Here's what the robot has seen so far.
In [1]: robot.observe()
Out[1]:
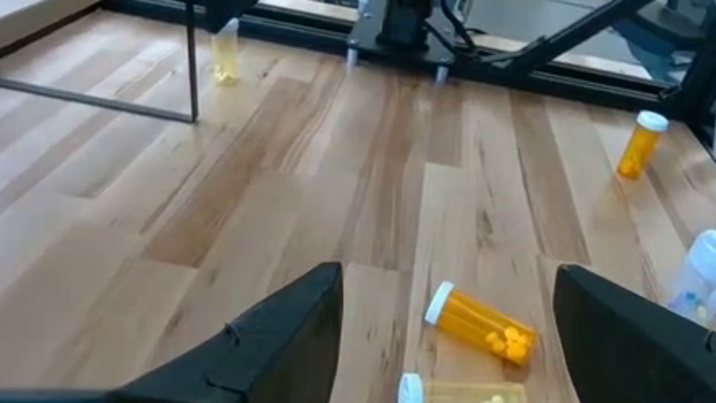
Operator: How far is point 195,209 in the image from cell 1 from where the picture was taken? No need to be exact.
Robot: 15 inches
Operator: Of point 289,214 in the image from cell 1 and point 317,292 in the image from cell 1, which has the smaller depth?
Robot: point 317,292 in the image from cell 1
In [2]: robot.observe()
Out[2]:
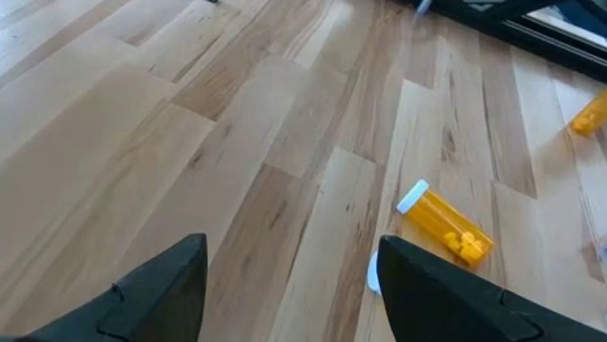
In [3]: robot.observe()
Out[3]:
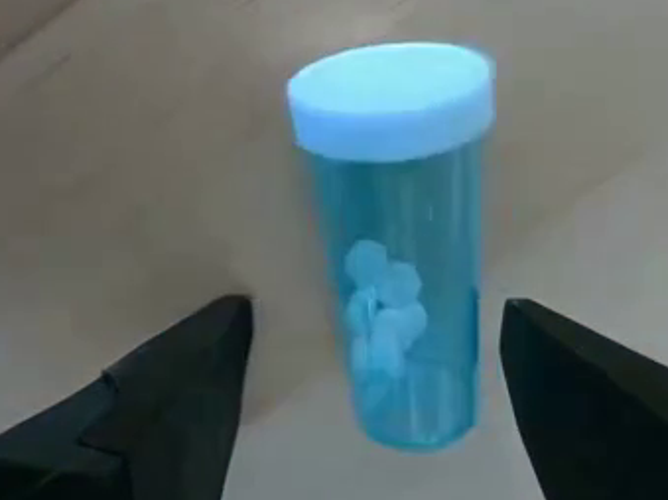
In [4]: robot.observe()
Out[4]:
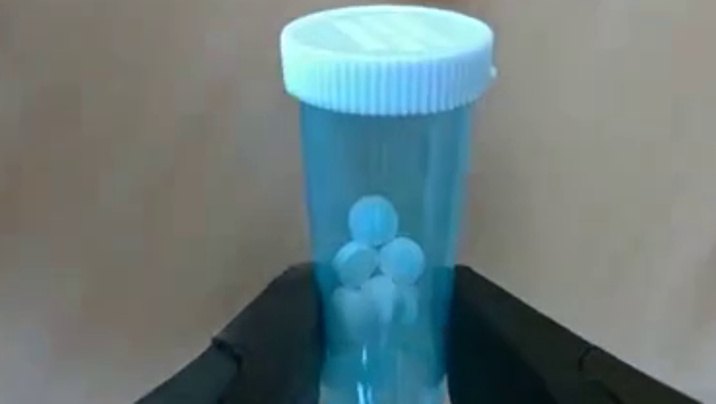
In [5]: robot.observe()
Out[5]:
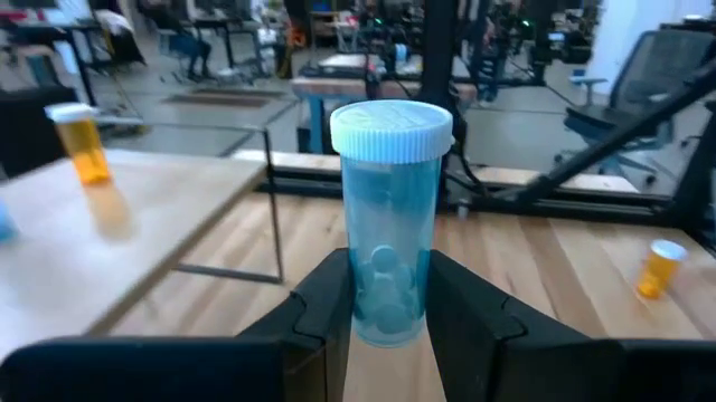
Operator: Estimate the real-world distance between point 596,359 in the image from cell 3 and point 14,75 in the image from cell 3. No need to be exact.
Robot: 4 inches
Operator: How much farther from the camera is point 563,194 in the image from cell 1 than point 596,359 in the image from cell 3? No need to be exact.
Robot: 14 inches
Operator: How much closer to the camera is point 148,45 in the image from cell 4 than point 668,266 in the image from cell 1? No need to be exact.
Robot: 11 inches
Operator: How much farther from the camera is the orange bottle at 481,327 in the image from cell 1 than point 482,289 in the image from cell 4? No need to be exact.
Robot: 8 inches
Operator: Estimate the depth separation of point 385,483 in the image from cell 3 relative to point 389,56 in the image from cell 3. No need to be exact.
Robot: 2 inches
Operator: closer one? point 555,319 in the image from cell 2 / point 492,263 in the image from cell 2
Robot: point 555,319 in the image from cell 2
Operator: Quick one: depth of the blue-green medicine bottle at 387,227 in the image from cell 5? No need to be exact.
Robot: 3 inches
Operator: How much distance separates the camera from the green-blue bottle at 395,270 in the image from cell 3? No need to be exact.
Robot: 4 inches
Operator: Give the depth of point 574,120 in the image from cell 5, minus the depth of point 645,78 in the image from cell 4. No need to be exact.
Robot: 96 inches
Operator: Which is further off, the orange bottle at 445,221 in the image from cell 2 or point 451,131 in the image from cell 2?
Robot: point 451,131 in the image from cell 2
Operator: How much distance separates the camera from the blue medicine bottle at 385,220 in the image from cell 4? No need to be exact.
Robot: 3 inches
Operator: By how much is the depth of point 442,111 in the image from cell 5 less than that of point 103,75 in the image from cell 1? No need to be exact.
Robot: 17 inches
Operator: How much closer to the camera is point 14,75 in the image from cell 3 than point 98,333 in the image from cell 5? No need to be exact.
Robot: 3 inches
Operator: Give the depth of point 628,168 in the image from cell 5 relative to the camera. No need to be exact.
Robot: 103 inches
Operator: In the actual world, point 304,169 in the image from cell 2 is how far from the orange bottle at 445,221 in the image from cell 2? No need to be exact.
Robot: 4 inches
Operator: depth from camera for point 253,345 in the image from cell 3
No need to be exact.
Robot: 5 inches
